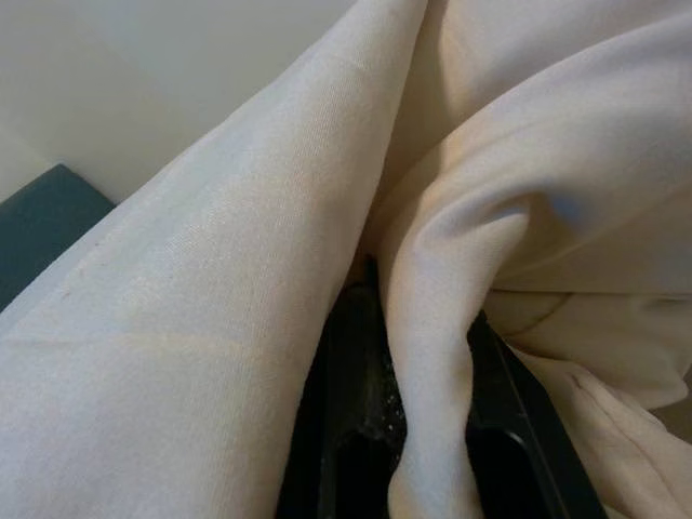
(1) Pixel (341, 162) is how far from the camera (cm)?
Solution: It's about 7.4 centimetres away.
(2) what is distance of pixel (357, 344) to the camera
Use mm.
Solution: The camera is 65 millimetres from pixel (357, 344).
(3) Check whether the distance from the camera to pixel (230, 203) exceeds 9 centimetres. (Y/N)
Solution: N
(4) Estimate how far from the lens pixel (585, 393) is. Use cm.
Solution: Depth: 8.3 centimetres.
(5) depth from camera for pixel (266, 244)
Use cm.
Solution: About 6.3 centimetres.
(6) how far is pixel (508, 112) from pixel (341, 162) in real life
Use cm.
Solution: 3.0 centimetres or so.
